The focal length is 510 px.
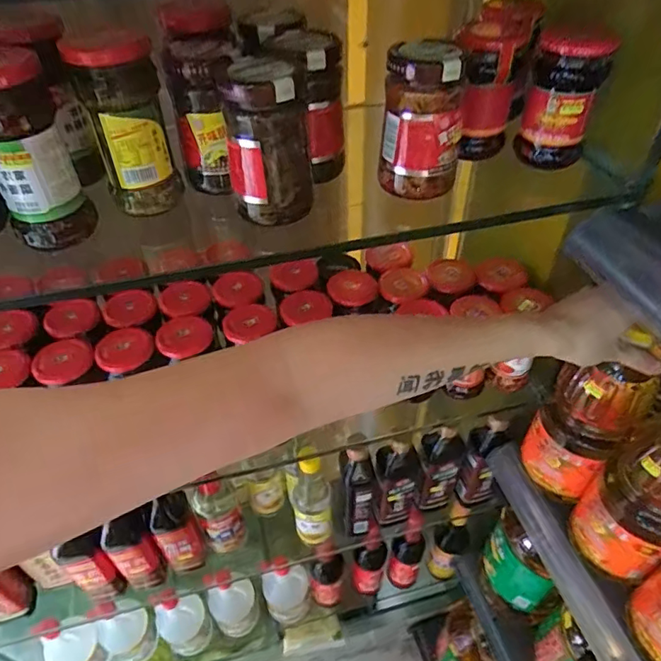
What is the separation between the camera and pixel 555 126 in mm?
475

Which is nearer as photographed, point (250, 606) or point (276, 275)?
point (276, 275)

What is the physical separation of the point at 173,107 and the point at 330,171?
0.498ft

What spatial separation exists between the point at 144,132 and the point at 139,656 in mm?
1060

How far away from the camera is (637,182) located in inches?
18.66

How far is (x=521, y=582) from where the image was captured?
2.792ft

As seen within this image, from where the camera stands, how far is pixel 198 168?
0.462m

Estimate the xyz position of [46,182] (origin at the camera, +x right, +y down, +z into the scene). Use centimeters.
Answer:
(-21.1, -10.9, 37.5)

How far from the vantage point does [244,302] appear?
0.658 metres

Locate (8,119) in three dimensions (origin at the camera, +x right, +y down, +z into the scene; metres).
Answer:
(-0.215, -0.141, 0.338)

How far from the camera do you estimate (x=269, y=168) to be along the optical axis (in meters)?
0.402

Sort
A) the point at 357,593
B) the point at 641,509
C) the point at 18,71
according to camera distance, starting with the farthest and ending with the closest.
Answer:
1. the point at 357,593
2. the point at 641,509
3. the point at 18,71

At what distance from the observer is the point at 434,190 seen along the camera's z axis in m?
0.463

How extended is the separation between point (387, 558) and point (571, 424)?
1.870ft

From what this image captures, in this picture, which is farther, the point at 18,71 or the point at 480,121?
the point at 480,121

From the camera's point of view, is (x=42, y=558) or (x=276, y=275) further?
(x=42, y=558)

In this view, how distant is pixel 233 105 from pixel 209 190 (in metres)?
0.141

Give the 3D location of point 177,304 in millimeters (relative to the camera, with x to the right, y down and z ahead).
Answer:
(-196, -33, 649)

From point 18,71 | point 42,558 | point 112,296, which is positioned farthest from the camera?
point 42,558

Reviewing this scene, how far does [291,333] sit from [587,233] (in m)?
0.330

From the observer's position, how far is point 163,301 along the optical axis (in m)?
0.669

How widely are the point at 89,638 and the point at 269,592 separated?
0.343 m

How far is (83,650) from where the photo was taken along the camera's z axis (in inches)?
37.56
